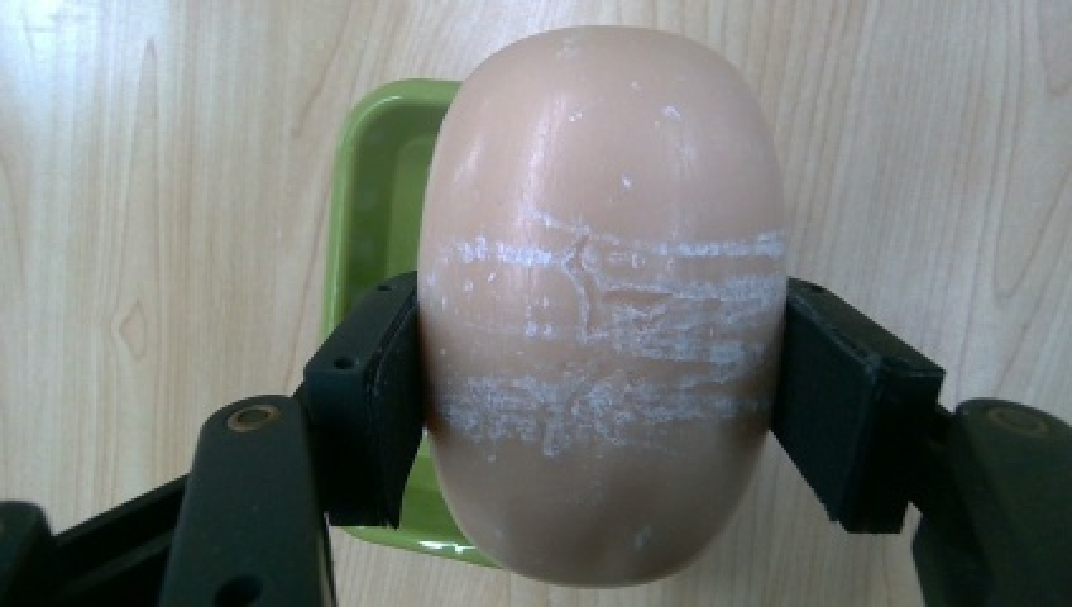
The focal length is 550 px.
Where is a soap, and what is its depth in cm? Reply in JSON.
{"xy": [603, 304], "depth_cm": 6.9}
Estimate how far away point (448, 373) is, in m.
0.076
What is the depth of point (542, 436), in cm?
7.3
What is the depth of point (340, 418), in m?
0.068
